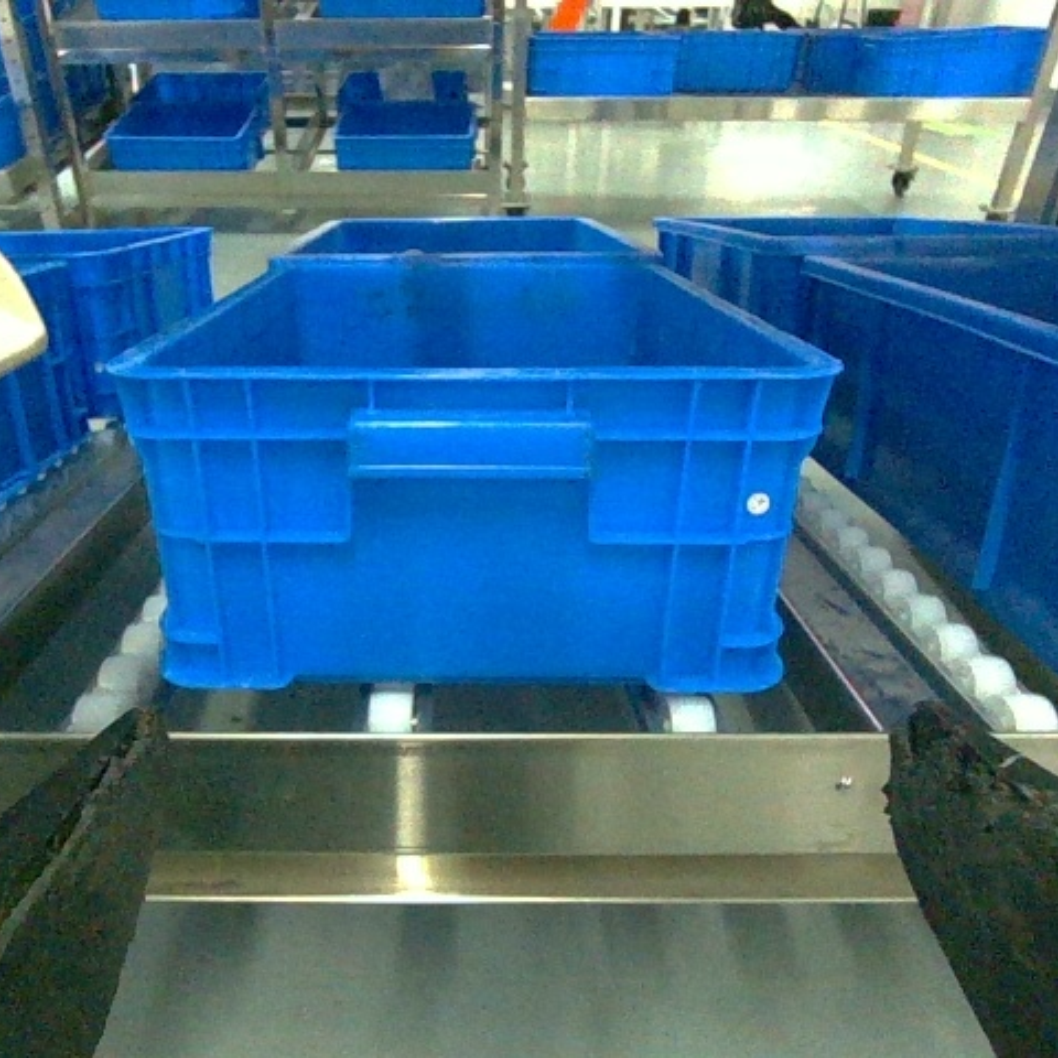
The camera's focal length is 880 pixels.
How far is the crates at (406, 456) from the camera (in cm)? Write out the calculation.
Physical size ≈ 29.7 cm
Edge pixels: (136, 454), (802, 460)
Apparent size = √((802 - 136)² + (460 - 454)²) = 666 px
Distance from the camera = focal length · physical size / apparent size = 880 · 29.7 / 666 = 39.2 cm
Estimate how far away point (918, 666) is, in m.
0.47
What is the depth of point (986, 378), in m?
0.51
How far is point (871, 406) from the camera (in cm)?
67.0
